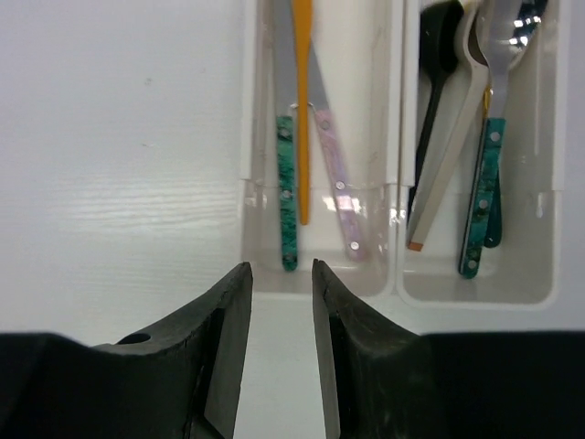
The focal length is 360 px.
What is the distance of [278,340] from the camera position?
281 millimetres

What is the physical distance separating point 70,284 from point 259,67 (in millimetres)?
225

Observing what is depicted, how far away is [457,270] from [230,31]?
0.832 ft

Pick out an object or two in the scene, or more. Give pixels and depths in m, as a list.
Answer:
- lilac-handled knife (335,183): 0.270 m
- beige spoon (450,155): 0.250 m
- teal-handled silver spoon (483,192): 0.248 m
- black spoon (435,91): 0.249 m
- orange knife (302,110): 0.267 m
- teal-handled knife (287,192): 0.269 m

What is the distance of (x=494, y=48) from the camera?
0.736ft

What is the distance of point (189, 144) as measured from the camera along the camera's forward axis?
28.3 cm

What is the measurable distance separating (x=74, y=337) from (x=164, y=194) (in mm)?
137

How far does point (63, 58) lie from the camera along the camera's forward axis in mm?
287

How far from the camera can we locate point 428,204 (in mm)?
262

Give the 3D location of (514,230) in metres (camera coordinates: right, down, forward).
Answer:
(0.155, 0.006, 0.252)

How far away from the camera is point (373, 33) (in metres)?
0.27

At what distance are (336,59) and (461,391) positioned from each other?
278mm

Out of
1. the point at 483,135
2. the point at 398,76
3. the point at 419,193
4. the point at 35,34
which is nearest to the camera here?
the point at 398,76

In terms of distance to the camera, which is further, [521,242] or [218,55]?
[218,55]

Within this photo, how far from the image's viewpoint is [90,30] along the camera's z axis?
0.29 meters

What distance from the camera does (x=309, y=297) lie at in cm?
22.3

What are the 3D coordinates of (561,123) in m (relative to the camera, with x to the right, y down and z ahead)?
(0.160, -0.059, 0.214)

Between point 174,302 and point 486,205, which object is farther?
point 174,302
